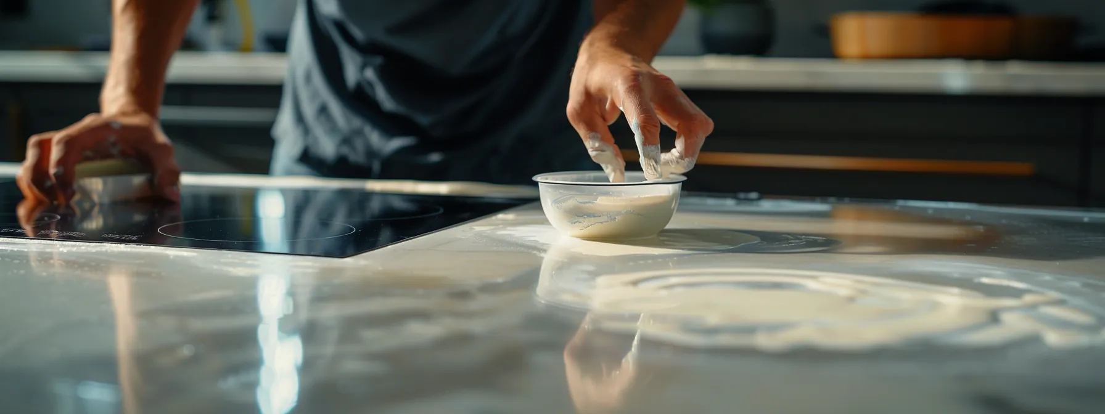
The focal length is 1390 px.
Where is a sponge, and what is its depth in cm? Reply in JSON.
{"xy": [107, 168], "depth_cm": 116.0}
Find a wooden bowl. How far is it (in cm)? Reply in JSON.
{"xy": [920, 34], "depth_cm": 197.5}
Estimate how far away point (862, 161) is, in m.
1.966
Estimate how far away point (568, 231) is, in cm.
99.8
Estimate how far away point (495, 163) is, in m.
1.381
